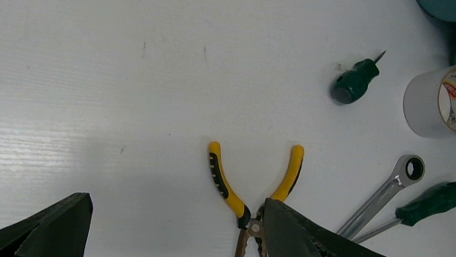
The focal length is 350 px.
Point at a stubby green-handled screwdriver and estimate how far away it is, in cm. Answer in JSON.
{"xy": [351, 85], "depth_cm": 38.6}
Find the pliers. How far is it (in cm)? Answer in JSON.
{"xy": [251, 226], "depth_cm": 37.9}
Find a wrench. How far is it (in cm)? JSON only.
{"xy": [407, 174], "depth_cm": 43.6}
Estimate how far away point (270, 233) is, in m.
0.13
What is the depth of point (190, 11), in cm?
36.6
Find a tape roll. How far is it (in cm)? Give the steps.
Position in the image: (454, 101)
Opposite edges: (439, 70), (439, 137)
Size in the image = 137 - 70 = 67 px
Real size ≈ 8.0 cm
Distance from the camera = focal length · real size / size in the image = 350 · 8.0 / 67 = 41.8 cm
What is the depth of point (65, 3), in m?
0.33
